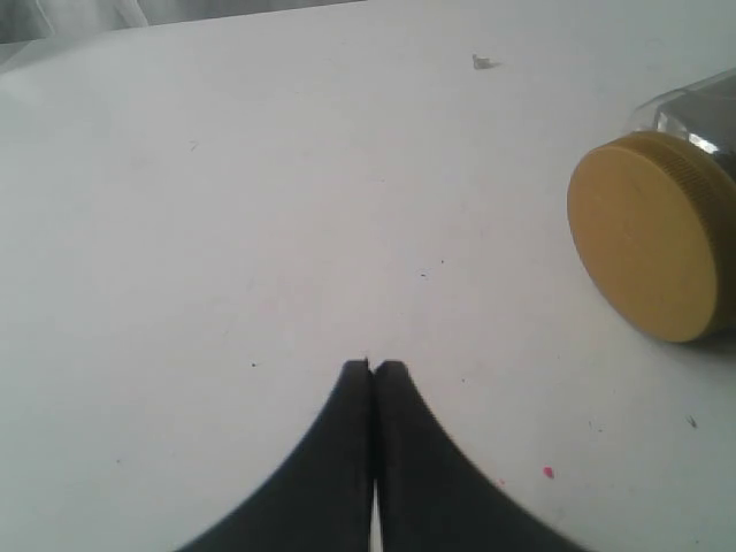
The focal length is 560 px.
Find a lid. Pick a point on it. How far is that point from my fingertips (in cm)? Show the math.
Where the fingertips would meet: pixel (373, 401), depth ~ 12.0 cm
Lid: pixel (650, 201), depth ~ 22.5 cm
Ahead = object depth - fingertip depth = 22.5 - 12.0 = 10.5 cm
Right of the fingertips ~ 11.0 cm
Down from the fingertips ~ -5.1 cm
Distance = sqrt(ahead**2 + right**2 + down**2) = sqrt(10.5**2 + 11.0**2 + (-5.1)**2) = 16.0 cm
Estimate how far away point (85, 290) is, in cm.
35.1
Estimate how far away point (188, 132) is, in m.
0.492
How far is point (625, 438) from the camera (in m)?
0.234
